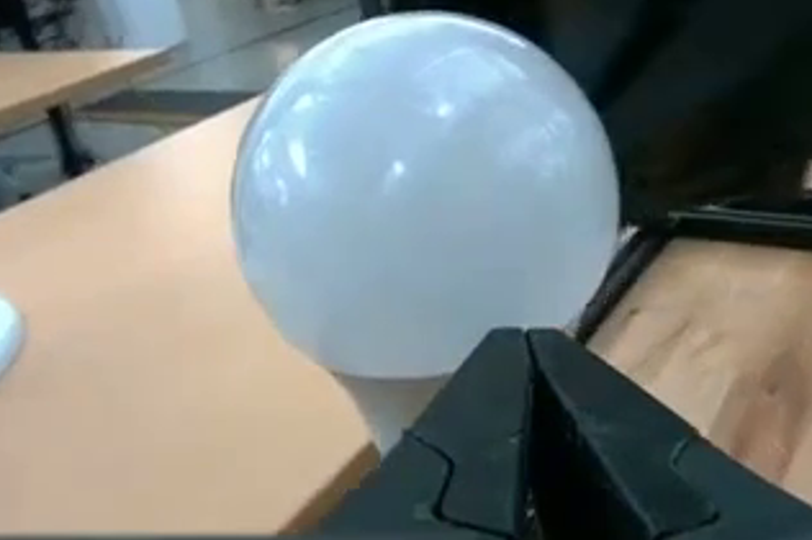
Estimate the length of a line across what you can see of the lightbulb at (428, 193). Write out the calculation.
Physical size ≈ 6.1 cm
Endpoints: (263, 308), (578, 90)
Size in pixels = sqrt((578 - 263)^2 + (308 - 90)^2) = 383 px
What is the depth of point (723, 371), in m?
0.521
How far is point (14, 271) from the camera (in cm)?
84.8
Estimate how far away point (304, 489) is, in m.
0.473
